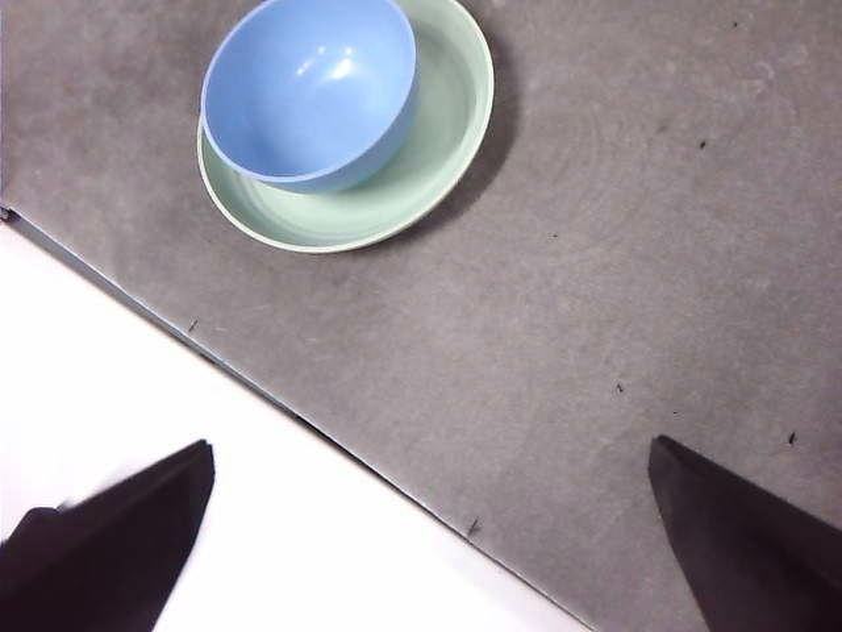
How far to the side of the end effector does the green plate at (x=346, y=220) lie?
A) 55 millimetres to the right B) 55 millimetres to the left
B) 55 millimetres to the left
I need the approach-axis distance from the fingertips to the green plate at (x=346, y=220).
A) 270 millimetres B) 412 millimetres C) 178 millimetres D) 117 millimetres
A) 270 millimetres
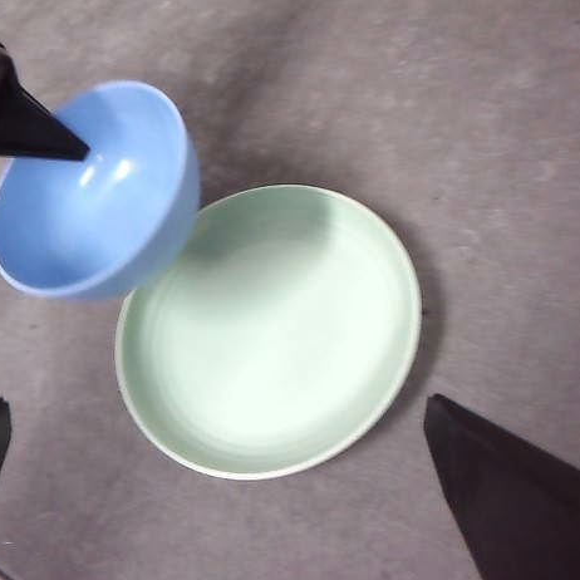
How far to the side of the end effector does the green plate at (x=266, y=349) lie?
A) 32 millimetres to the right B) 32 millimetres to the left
A) 32 millimetres to the right
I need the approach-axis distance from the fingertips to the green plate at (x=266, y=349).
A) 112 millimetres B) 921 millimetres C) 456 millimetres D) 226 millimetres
D) 226 millimetres
